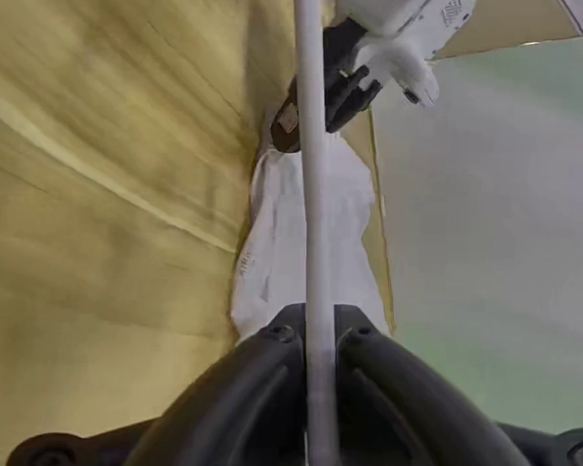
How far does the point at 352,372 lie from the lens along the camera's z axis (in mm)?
85

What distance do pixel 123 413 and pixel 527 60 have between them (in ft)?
3.479

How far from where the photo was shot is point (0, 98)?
0.389 ft

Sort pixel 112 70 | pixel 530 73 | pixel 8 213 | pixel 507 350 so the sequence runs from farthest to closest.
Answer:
pixel 530 73 → pixel 507 350 → pixel 112 70 → pixel 8 213

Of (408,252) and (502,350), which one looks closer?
(502,350)

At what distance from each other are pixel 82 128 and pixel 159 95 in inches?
2.64

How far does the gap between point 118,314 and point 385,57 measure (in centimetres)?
24.7

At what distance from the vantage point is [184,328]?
8.52 inches

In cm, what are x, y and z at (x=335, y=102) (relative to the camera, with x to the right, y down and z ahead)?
(3.4, -10.2, 28.0)

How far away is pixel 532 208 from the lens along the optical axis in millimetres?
700

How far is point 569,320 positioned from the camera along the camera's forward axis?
615 millimetres

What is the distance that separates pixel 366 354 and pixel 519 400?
29.55 inches

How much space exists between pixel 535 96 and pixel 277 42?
71.9cm

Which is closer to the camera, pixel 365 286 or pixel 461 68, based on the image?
pixel 365 286

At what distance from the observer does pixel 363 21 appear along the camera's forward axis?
241mm

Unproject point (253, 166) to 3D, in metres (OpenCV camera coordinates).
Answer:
(-0.033, -0.057, 0.318)

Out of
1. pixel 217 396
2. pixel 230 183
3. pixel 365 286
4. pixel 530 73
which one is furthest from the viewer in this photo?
pixel 530 73

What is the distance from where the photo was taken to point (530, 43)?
0.789 m

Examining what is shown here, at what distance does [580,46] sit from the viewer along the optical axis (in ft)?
2.347

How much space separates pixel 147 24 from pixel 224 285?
18.2 cm

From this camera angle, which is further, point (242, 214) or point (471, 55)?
point (471, 55)

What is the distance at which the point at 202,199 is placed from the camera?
247 millimetres

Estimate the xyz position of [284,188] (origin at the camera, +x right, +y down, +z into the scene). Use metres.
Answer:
(-0.007, -0.040, 0.342)
